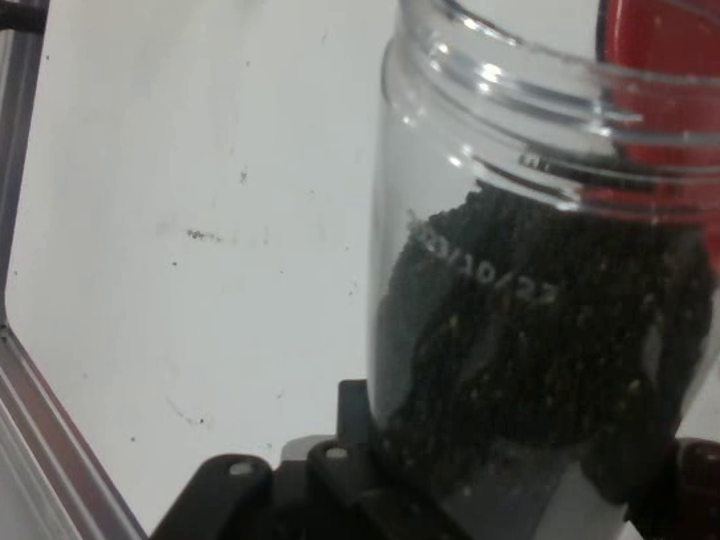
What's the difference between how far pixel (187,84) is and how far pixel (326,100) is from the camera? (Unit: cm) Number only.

9.6

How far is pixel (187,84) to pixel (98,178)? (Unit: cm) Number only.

13.6

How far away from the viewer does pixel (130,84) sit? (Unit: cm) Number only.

54.8

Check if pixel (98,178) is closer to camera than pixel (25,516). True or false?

True

